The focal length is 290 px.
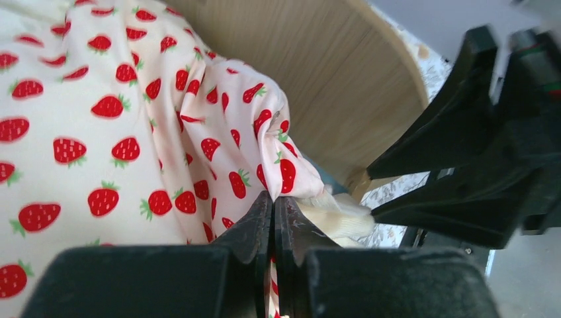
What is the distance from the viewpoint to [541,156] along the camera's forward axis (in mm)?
101

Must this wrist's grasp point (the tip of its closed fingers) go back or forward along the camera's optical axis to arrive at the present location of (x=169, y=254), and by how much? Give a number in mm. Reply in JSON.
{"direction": "back", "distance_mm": 117}

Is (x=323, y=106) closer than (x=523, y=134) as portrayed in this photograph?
No

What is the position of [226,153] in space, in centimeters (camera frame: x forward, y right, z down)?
(17.5, -3.4, -0.5)

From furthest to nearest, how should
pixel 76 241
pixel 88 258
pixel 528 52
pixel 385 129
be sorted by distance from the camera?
pixel 385 129, pixel 76 241, pixel 528 52, pixel 88 258

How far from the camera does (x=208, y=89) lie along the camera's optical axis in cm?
20.3

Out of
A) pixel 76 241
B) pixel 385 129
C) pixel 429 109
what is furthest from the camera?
pixel 385 129

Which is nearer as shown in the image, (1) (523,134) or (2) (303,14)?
(1) (523,134)

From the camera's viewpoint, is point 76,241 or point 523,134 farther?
point 76,241

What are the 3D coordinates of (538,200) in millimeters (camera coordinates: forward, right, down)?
(125, 114, 17)

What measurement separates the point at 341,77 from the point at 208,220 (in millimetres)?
158

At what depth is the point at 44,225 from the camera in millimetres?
153

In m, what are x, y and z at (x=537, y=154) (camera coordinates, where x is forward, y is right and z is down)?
(0.102, 0.093, -0.003)

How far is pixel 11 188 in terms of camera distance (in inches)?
5.97

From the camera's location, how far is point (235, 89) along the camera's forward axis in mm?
178

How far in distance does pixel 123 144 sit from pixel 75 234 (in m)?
0.061

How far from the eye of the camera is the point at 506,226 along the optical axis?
5.91 inches

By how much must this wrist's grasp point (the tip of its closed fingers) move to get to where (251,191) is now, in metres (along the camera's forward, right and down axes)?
(0.009, -0.015, -0.003)

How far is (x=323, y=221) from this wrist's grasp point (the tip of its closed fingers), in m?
0.031

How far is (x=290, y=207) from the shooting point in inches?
4.50

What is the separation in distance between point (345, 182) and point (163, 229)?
23.3cm

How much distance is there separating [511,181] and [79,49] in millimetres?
270

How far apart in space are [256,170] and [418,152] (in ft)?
0.380

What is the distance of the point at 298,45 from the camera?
0.796ft

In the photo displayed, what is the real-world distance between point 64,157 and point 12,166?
0.077 ft

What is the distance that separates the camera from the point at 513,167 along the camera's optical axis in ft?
0.357

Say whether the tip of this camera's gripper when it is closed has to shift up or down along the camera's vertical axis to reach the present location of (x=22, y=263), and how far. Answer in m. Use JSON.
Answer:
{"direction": "down", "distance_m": 0.033}
